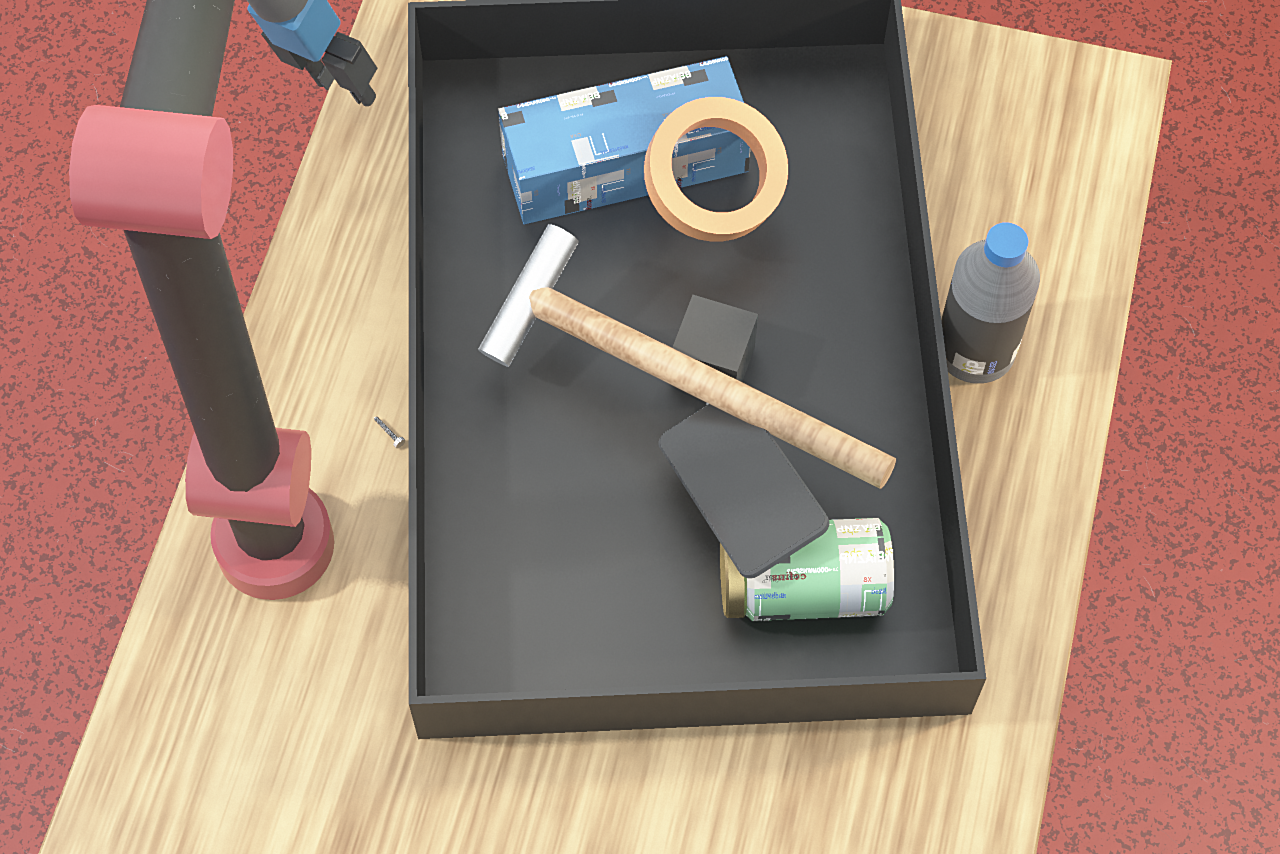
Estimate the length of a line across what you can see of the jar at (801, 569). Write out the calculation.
True size ≈ 12.3 cm
Edge pixels: (720, 573), (893, 566)
Size in the image = √((893 - 720)² + (573 - 566)²) = 173 px
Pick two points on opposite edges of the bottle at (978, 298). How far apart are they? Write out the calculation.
True size ≈ 6.2 cm
Edge pixels: (949, 290), (1029, 314)
Size in the image = √((1029 - 949)² + (314 - 290)²) = 84 px
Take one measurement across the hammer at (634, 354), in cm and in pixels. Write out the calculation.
True size ≈ 26.9 cm
Edge pixels: (513, 286), (821, 459)
Size in the image = √((821 - 513)² + (459 - 286)²) = 353 px
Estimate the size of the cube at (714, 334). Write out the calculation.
True size ≈ 5.8 cm
Edge pixels: (682, 323), (753, 349)
Size in the image = √((753 - 682)² + (349 - 323)²) = 76 px
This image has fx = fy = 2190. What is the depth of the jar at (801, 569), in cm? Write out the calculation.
Distance from the camera = focal length · true size / size in the image = 2190 · 12.3 / 173 = 155.7 cm
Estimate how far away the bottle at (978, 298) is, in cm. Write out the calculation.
Distance from the camera = focal length · true size / size in the image = 2190 · 6.2 / 84 = 161.6 cm
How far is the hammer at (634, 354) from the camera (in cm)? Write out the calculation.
Distance from the camera = focal length · true size / size in the image = 2190 · 26.9 / 353 = 166.9 cm
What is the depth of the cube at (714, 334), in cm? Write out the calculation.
Distance from the camera = focal length · true size / size in the image = 2190 · 5.8 / 76 = 167.1 cm
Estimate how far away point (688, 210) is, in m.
1.684
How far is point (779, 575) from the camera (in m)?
1.557
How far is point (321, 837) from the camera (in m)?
1.542
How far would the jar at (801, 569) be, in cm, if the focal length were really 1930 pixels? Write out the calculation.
Distance from the camera = focal length · true size / size in the image = 1930 · 12.3 / 173 = 137.2 cm
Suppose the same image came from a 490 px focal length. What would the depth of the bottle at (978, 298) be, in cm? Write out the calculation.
Distance from the camera = focal length · true size / size in the image = 490 · 6.2 / 84 = 36.2 cm
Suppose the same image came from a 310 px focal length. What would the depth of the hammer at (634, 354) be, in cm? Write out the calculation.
Distance from the camera = focal length · true size / size in the image = 310 · 26.9 / 353 = 23.6 cm
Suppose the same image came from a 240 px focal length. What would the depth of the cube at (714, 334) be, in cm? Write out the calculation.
Distance from the camera = focal length · true size / size in the image = 240 · 5.8 / 76 = 18.3 cm
